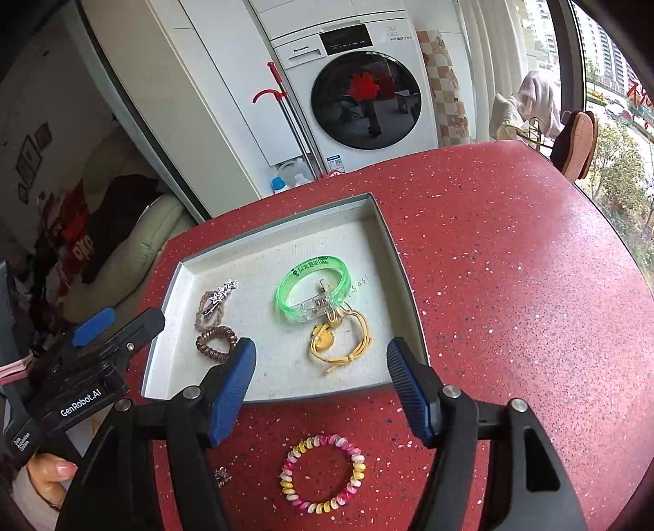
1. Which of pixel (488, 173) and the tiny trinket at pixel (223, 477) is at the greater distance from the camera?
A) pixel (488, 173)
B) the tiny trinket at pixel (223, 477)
A
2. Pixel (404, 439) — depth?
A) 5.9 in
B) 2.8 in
A
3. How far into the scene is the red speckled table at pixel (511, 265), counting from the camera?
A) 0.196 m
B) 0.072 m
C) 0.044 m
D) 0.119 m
A
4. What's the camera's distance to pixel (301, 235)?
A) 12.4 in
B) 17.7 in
A
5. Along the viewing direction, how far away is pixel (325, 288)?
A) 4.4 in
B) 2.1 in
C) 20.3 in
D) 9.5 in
D
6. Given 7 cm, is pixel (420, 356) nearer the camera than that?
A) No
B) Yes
A
